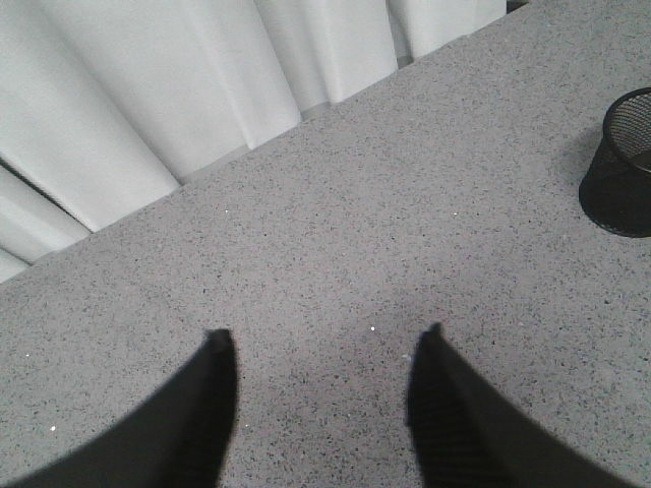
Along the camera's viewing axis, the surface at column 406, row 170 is 522 millimetres out.
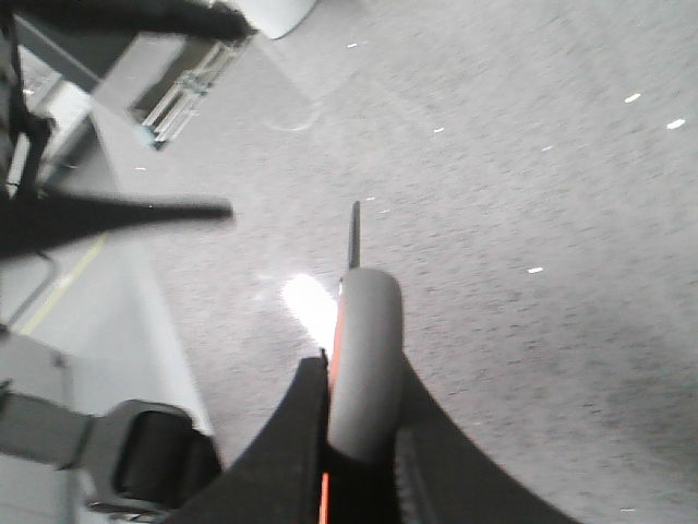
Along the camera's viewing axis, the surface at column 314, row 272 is 542 millimetres out.
